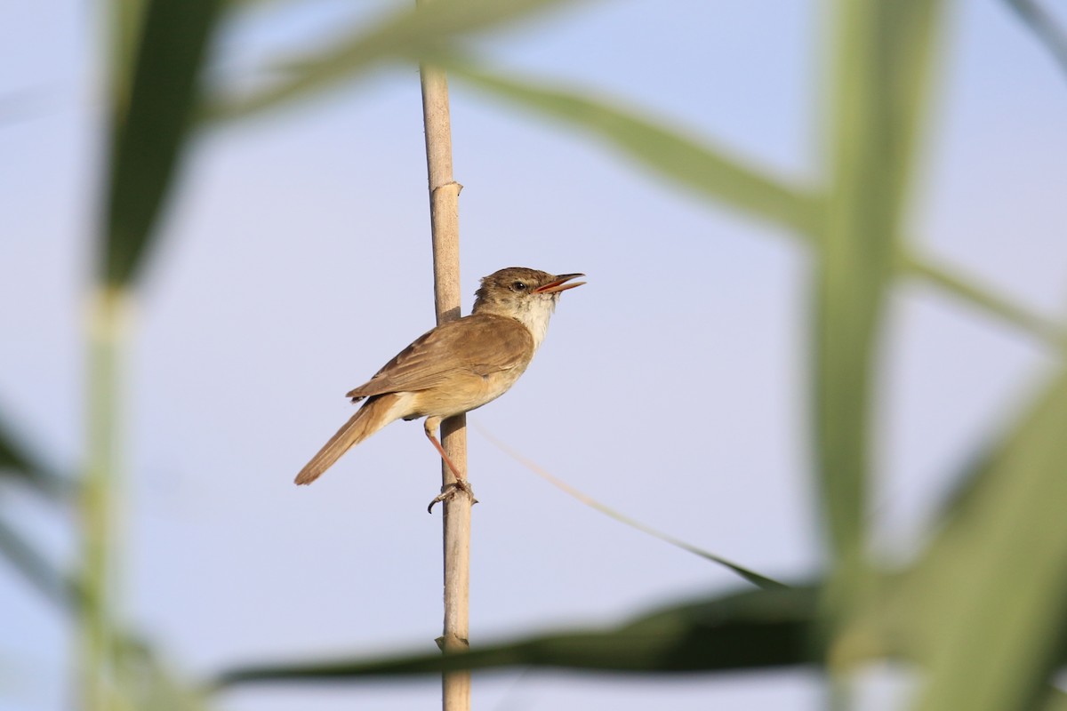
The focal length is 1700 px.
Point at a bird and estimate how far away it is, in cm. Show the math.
Position in the image: (453, 363)
Edge pixels: (295, 482), (583, 275)
Size in the image = sqrt((583 - 295)**2 + (482 - 275)**2) = 355 px
Physical size ~ 12.3 cm
Distance = focal length * physical size / size in the image = 1700 * 12.3 / 355 = 58.9 cm
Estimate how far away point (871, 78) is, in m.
0.26
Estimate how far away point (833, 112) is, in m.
0.26
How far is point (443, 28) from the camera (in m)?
0.26
